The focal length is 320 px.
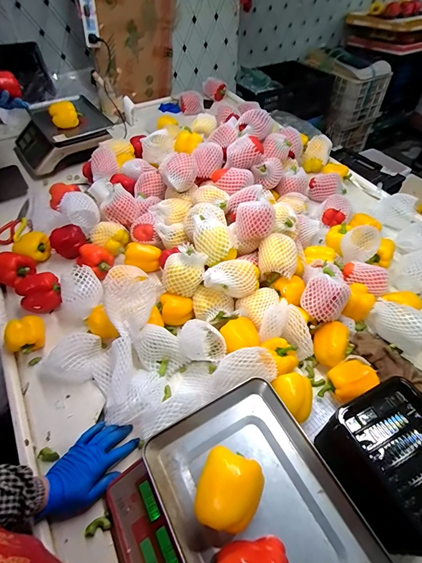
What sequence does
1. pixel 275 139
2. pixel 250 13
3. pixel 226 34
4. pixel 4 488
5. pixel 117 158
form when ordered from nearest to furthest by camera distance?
pixel 4 488
pixel 275 139
pixel 117 158
pixel 226 34
pixel 250 13

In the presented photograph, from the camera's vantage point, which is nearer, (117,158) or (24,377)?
(24,377)

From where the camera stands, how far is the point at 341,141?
238.3 centimetres

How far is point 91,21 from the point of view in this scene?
4.317 ft

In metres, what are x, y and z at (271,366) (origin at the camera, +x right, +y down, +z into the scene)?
(0.118, 0.167, 0.628)

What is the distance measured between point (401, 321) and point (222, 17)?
67.10 inches

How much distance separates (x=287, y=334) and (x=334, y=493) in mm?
309

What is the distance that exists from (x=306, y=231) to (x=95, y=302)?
1.952 ft

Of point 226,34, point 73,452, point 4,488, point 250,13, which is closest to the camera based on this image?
point 4,488

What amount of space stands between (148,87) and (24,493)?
1715mm

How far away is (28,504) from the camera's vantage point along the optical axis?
470mm

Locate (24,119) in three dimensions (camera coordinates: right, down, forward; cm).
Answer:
(-78.4, -68.3, 135.0)

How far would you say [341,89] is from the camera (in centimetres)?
218.1

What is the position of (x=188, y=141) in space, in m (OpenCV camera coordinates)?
(-0.078, -0.491, 1.125)

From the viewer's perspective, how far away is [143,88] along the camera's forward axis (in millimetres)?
1596

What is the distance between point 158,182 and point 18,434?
0.79 m

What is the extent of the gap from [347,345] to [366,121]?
2.29 meters

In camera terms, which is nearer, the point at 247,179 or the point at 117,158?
the point at 247,179

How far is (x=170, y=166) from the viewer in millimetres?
918

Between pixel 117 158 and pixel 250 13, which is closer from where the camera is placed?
pixel 117 158

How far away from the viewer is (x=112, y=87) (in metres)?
1.41

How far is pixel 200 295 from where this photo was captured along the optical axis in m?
0.75

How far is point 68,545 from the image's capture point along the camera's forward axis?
521 millimetres
